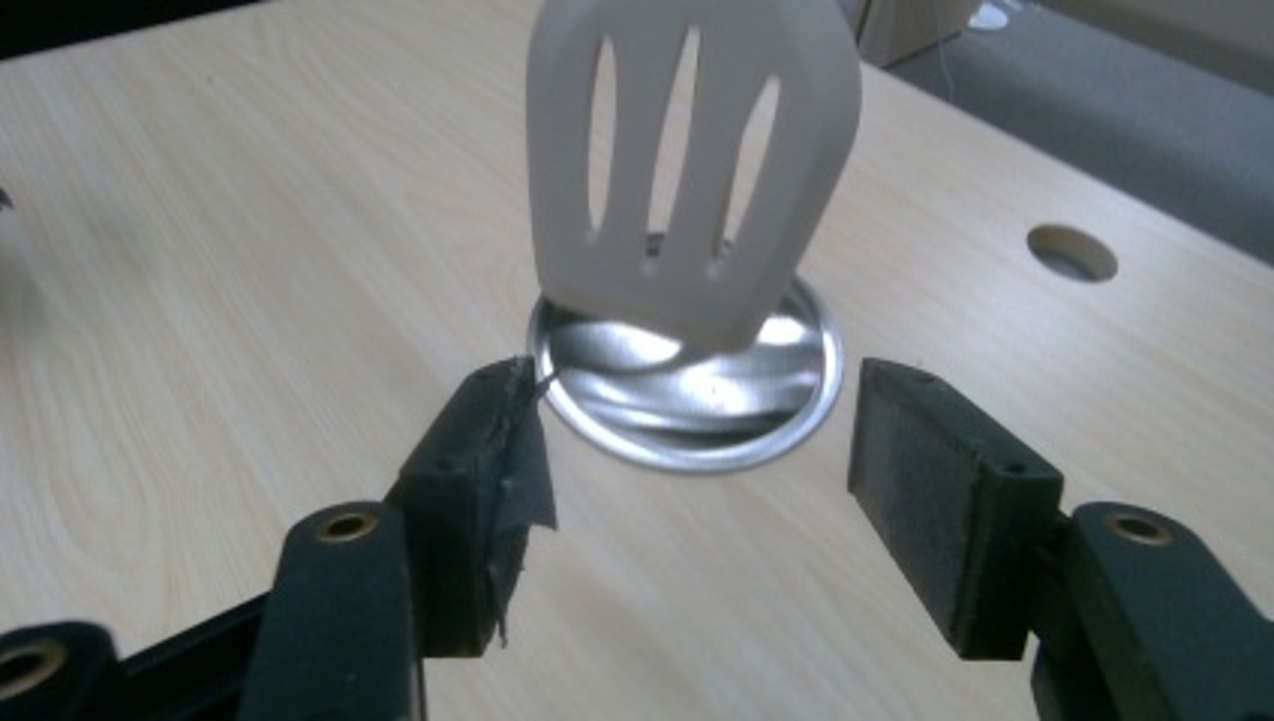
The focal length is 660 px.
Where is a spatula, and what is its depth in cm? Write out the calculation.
Location: (686, 283)
Endpoints: (530, 175), (836, 175)
Size in the image = 836 - 530 = 306 px
Actual size ≈ 7.3 cm
Distance = focal length * actual size / size in the image = 660 * 7.3 / 306 = 15.7 cm
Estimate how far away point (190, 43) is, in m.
0.455
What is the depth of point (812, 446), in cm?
27.9
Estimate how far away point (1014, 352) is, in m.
0.319
